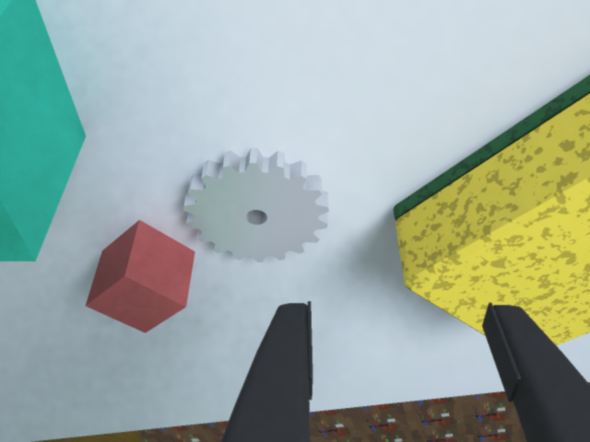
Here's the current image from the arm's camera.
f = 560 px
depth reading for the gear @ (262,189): 8 inches
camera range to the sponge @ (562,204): 6 inches
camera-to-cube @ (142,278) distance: 8 inches
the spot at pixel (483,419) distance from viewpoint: 74 inches
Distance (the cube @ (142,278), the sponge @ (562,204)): 6 inches
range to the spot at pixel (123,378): 13 inches
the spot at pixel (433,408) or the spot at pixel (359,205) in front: The spot at pixel (359,205)
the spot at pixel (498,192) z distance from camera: 7 inches
